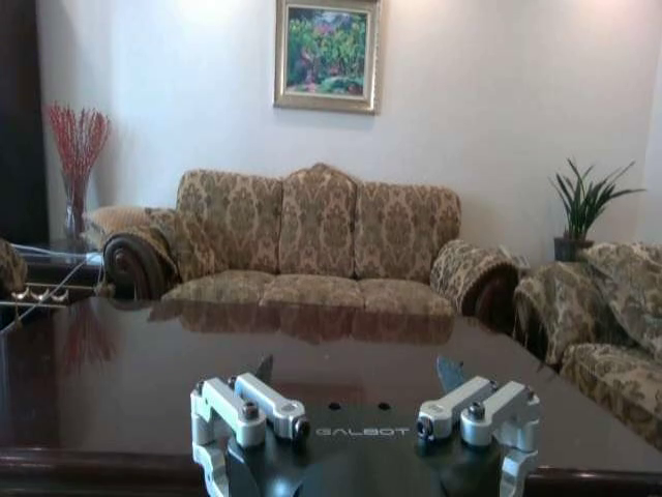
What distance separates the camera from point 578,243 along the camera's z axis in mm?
2432

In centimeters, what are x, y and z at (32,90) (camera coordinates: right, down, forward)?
(-224.3, -90.5, 250.0)

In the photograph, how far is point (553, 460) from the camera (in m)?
0.689

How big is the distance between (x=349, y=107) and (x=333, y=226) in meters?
0.761

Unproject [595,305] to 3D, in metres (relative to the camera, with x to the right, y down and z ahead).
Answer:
(1.174, 0.178, 1.499)

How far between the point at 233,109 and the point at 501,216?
7.337ft

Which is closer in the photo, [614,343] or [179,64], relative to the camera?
[614,343]

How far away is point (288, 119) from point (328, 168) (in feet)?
1.453

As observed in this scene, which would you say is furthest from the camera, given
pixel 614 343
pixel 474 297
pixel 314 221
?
pixel 314 221

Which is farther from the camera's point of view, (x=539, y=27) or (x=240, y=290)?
(x=539, y=27)

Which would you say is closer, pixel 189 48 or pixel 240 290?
pixel 240 290

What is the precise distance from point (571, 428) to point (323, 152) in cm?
219.7

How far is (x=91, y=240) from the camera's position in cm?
229.8

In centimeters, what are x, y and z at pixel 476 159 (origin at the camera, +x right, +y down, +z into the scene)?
(113.8, -55.8, 268.7)

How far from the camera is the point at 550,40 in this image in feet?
8.585

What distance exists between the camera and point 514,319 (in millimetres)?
1857

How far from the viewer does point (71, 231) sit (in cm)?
247.7

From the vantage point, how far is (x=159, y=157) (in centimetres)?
266.5

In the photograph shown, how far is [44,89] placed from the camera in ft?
8.529

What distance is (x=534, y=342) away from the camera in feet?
5.653

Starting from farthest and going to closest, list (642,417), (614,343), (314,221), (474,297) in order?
(314,221) → (474,297) → (614,343) → (642,417)

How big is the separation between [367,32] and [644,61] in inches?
86.37

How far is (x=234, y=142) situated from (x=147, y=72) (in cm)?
76.9
